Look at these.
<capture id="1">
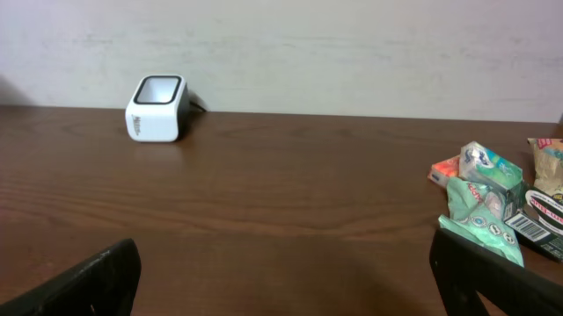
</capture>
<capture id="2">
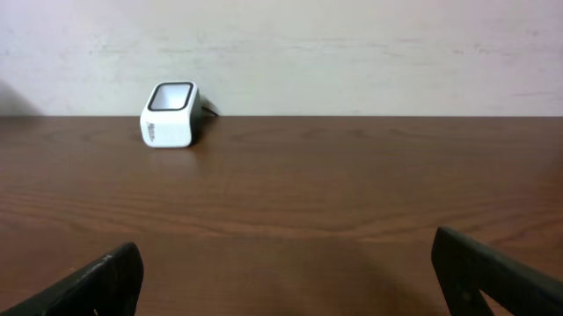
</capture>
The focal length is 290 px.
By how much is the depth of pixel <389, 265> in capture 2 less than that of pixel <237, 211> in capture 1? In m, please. 0.066 m
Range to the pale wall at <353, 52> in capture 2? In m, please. 0.532 m
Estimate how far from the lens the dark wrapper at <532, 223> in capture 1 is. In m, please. 0.274 m
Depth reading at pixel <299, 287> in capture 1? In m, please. 0.261 m
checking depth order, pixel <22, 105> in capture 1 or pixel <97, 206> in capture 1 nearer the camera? pixel <97, 206> in capture 1
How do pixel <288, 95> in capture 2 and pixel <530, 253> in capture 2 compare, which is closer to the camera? pixel <530, 253> in capture 2
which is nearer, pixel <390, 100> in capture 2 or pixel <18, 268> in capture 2 pixel <18, 268> in capture 2
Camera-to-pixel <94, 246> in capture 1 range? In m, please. 0.299 m
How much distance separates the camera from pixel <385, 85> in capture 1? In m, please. 0.560 m
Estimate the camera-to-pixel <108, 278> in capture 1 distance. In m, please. 0.076 m
